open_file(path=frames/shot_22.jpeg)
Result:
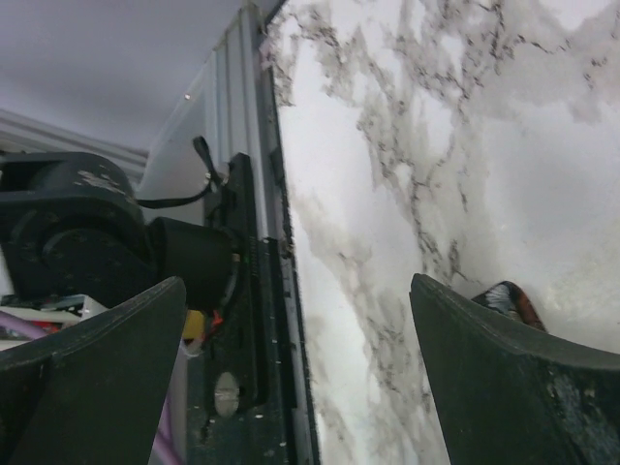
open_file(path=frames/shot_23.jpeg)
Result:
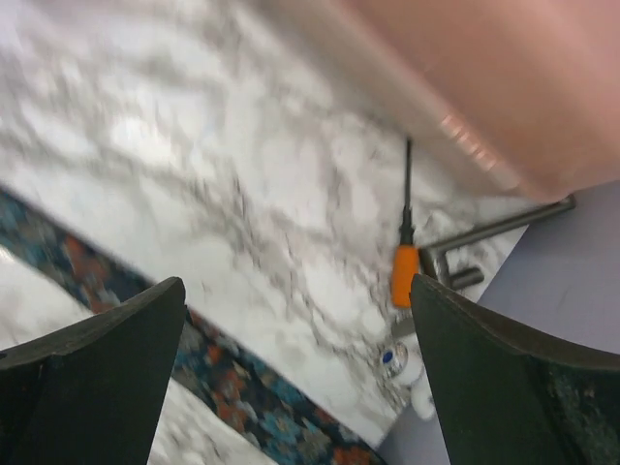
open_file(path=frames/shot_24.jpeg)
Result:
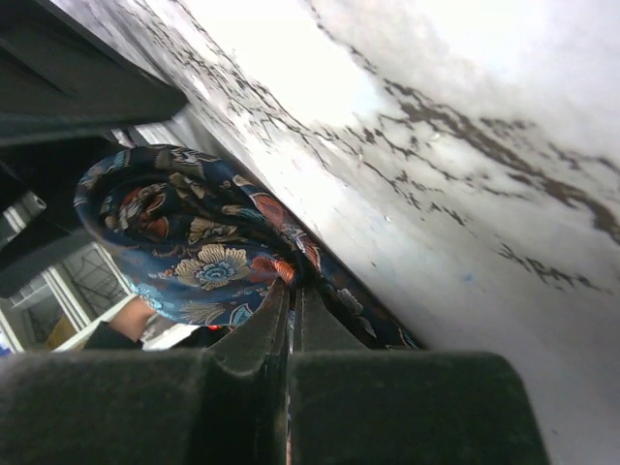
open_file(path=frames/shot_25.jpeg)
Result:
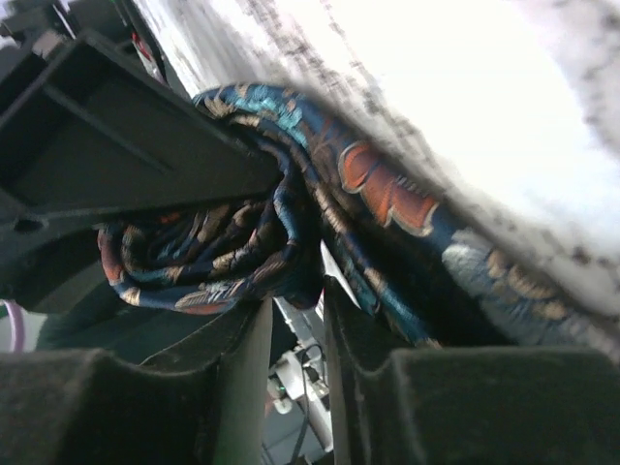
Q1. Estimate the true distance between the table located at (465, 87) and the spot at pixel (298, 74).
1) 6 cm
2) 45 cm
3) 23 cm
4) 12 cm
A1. 1

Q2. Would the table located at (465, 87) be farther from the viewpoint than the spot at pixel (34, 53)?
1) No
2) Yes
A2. 1

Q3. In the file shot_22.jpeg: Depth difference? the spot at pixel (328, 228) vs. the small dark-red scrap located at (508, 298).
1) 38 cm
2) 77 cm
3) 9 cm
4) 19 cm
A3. 3

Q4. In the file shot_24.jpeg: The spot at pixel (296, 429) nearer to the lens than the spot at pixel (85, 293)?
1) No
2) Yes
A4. 2

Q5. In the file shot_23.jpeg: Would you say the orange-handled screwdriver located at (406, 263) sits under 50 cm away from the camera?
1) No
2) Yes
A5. 2

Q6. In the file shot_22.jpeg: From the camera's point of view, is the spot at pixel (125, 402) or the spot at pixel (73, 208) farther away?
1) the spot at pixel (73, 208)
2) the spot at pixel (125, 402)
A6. 1

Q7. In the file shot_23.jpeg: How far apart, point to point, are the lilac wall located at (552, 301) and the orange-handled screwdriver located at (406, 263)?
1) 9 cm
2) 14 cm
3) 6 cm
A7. 2

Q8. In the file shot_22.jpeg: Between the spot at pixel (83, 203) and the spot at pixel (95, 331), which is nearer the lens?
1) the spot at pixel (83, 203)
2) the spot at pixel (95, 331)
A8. 2

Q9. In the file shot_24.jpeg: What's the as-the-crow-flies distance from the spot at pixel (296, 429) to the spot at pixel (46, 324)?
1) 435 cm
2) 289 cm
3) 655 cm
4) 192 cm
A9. 2

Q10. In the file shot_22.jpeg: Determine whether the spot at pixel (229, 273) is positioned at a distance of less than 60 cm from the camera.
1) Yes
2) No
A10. 1

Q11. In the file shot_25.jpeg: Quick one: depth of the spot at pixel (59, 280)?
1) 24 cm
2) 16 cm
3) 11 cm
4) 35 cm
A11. 2

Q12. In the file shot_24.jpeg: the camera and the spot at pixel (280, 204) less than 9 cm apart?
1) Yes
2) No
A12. 2

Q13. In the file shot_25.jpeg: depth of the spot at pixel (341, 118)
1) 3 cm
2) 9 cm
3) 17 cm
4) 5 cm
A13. 2

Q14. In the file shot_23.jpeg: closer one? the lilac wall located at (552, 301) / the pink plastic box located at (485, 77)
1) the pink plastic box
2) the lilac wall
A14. 1

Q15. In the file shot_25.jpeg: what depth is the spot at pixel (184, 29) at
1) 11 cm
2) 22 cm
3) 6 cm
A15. 2

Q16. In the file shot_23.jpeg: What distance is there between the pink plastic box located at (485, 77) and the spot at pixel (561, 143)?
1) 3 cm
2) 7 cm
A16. 2

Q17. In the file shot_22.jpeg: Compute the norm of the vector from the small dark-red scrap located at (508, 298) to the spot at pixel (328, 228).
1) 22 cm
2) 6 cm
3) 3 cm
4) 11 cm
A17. 4

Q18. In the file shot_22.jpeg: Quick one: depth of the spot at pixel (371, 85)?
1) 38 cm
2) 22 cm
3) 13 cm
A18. 2

